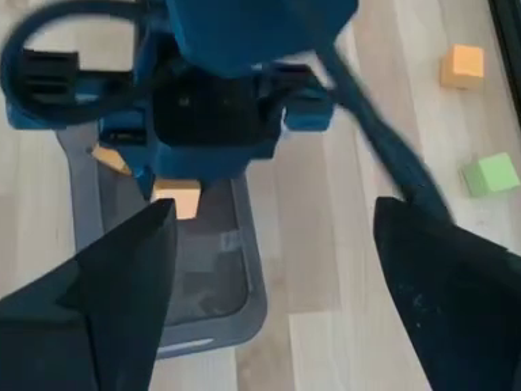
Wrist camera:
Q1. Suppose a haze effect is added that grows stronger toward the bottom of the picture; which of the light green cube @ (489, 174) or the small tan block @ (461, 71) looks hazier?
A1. the light green cube

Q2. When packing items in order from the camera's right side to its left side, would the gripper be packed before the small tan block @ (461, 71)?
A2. no

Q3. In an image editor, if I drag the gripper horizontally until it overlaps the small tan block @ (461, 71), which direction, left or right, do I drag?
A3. right

